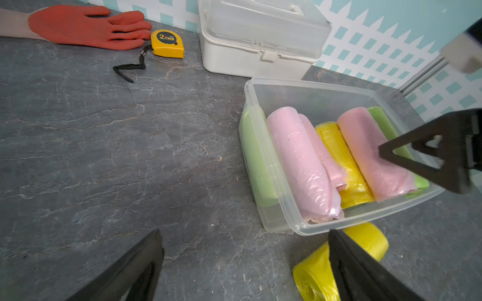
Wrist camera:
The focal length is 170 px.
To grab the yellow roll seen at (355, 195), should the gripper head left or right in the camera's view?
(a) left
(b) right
b
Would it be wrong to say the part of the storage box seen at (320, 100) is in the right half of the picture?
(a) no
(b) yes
a
